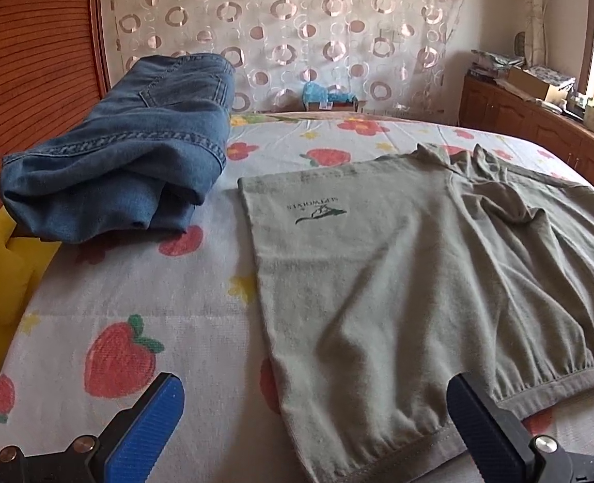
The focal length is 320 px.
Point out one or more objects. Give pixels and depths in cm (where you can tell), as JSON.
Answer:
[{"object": "grey-green cotton pants", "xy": [431, 293], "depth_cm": 16.3}, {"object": "ribbed wooden panel", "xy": [13, 71]}]

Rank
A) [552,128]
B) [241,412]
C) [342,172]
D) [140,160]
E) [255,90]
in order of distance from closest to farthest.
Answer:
1. [241,412]
2. [140,160]
3. [342,172]
4. [552,128]
5. [255,90]

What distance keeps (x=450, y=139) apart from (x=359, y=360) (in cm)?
37.7

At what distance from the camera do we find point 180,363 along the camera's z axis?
14.0cm

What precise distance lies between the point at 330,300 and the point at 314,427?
7.5 cm

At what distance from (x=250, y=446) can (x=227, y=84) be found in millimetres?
311

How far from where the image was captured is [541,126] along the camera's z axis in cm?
119.3

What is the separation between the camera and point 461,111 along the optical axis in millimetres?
1876

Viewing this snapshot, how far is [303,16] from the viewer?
60.26 inches

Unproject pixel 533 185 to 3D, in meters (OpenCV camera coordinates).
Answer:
(0.269, -0.076, 0.293)

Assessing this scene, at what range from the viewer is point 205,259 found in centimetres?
20.0

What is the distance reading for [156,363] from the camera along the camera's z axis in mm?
140

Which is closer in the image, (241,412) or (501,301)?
(241,412)

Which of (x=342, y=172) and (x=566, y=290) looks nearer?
(x=566, y=290)

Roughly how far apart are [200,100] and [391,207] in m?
0.184

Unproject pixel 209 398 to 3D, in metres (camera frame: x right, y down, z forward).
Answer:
(-0.040, 0.068, 0.126)

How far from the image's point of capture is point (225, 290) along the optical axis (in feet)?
0.586

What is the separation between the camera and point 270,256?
19.7cm
